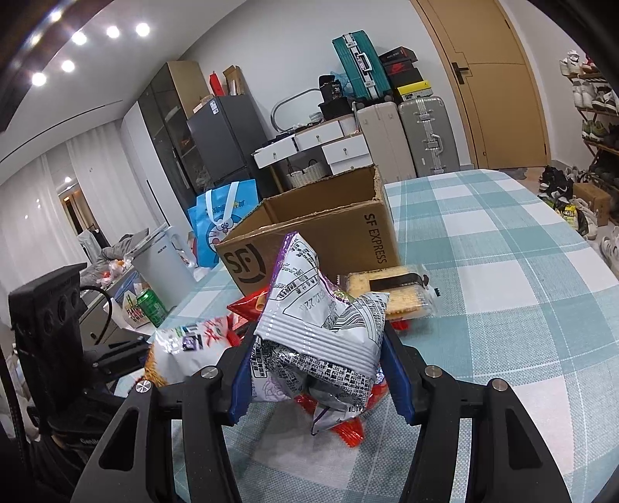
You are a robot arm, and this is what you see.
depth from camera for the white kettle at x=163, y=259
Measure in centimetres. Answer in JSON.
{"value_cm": 63.4}

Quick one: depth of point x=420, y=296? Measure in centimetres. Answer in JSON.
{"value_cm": 18.3}

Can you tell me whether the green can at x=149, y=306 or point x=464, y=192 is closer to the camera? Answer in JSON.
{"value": "point x=464, y=192"}

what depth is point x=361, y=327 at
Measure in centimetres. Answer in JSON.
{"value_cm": 9.8}

